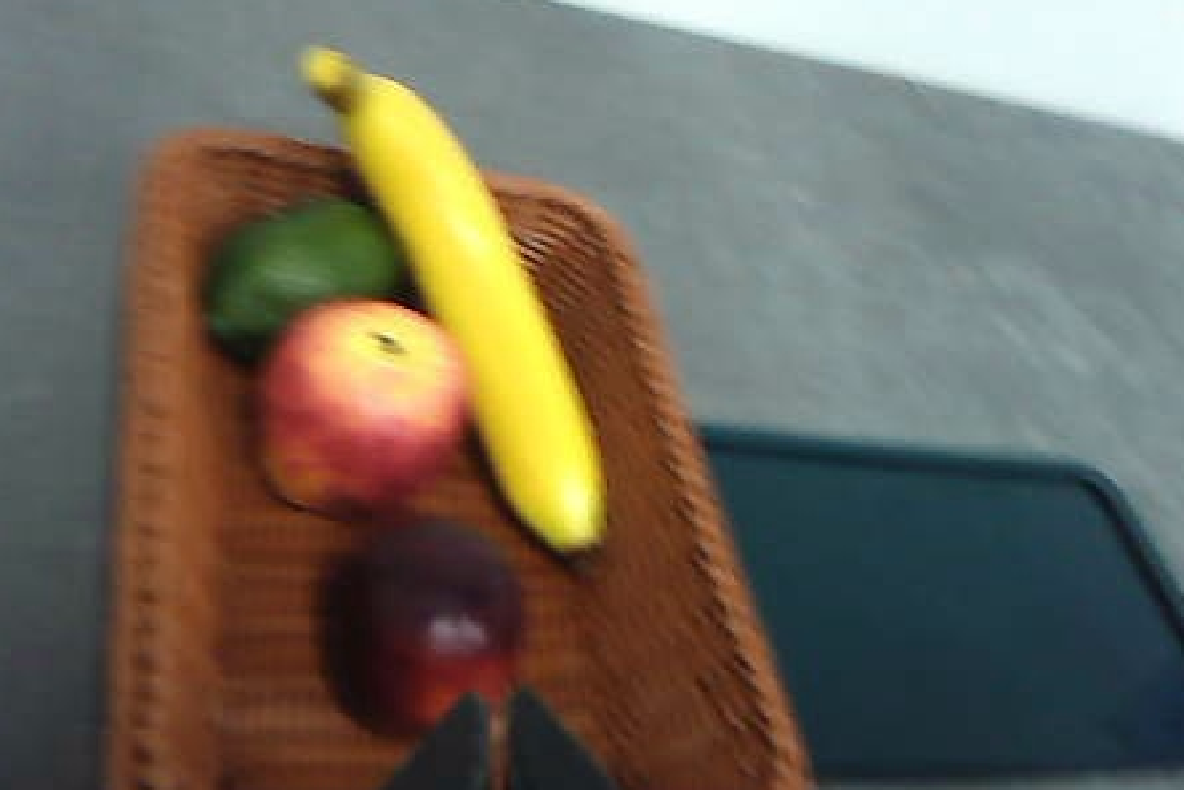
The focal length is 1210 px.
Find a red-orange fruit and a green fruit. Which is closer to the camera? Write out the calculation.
Red-orange fruit: pixel (357, 402), depth ≈ 37.7 cm
Green fruit: pixel (299, 269), depth ≈ 42.5 cm
Comparison: 37.7 < 42.5
Answer: red-orange fruit
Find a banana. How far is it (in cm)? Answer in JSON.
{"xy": [482, 291], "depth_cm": 43.8}
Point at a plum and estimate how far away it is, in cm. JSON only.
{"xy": [427, 618], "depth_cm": 34.2}
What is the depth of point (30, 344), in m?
0.443
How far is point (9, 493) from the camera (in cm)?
40.0
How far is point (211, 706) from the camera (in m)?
0.359
